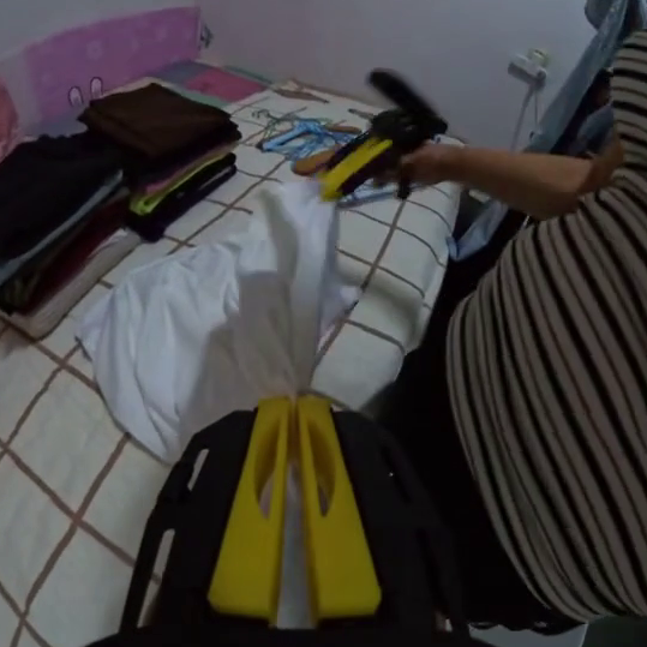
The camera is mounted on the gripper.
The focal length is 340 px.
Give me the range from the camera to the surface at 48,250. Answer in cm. 43.5
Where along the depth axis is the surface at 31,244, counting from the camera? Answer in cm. 39.3
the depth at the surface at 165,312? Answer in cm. 57.4
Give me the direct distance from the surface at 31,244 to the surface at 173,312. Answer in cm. 27.3
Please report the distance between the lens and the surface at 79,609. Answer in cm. 25.8
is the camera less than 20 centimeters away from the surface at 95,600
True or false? False
